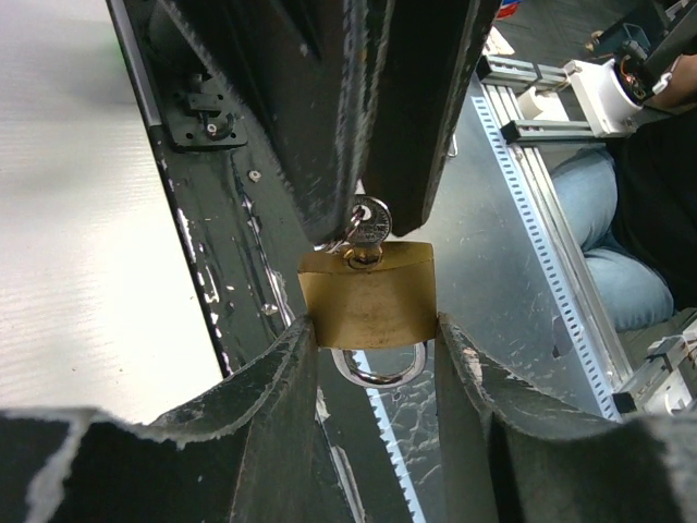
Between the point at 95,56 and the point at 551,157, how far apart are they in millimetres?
682

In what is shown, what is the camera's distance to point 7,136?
35.1 centimetres

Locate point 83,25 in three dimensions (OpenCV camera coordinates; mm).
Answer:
(-221, -197, 409)

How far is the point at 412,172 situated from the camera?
0.392 feet

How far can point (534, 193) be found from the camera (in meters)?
0.70

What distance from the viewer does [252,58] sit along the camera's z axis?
106mm

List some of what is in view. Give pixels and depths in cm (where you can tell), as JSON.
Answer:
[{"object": "brass padlock", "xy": [369, 308], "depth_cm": 12.7}, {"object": "steel shackle", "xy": [379, 368]}, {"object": "silver key", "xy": [367, 222], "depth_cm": 12.0}]

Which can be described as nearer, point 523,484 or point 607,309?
point 523,484

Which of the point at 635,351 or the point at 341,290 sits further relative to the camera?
the point at 635,351

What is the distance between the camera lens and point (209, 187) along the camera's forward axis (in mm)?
419

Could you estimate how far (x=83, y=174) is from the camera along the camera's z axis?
0.37 metres

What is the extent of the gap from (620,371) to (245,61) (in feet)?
2.42

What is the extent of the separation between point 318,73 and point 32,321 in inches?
12.33

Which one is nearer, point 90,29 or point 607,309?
point 90,29

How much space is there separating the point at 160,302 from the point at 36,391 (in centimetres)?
9.5

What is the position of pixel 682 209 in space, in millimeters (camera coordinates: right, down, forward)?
(593, -92, 790)

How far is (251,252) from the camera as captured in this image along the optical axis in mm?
419

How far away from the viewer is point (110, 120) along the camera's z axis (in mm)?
395
